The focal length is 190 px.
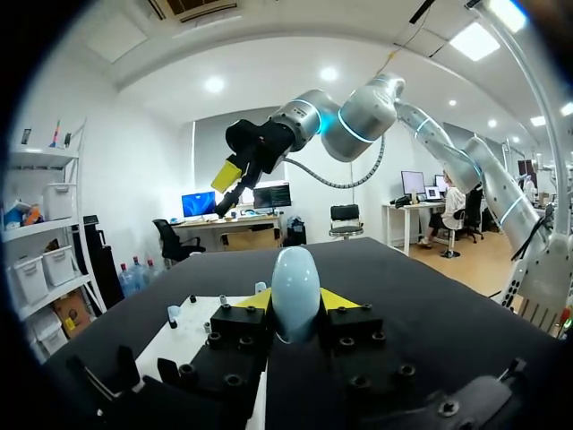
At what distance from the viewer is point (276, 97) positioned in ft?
7.80

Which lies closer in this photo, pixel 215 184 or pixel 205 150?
pixel 215 184

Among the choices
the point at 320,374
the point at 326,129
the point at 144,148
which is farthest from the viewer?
the point at 144,148

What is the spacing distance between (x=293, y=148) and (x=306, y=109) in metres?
0.09

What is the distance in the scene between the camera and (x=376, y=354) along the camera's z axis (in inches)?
2.14

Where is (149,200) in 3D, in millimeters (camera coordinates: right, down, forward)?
(-2008, -252, 2012)

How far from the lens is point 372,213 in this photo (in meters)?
2.68

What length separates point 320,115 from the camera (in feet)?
1.18

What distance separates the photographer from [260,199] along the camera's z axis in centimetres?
259.5

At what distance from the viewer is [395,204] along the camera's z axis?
216.1cm

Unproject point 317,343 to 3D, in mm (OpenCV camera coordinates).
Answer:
(26, 145, 184)

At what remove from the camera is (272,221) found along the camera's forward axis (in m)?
2.18

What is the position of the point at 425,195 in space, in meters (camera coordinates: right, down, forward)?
(2.035, -0.357, 2.427)

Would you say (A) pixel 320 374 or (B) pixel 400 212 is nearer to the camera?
(A) pixel 320 374

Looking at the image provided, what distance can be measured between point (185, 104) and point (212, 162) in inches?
42.55

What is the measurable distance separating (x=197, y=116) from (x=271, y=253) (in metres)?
3.04

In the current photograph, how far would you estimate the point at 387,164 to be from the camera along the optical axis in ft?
8.54

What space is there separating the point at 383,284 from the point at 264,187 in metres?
2.42

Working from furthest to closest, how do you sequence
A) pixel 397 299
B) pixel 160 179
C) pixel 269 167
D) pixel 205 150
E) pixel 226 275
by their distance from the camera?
pixel 205 150 → pixel 160 179 → pixel 226 275 → pixel 269 167 → pixel 397 299

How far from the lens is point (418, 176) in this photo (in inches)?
94.77

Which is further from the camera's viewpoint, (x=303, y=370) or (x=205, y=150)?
(x=205, y=150)

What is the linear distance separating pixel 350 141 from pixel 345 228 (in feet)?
5.50

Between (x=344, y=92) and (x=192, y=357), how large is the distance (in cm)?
308.4
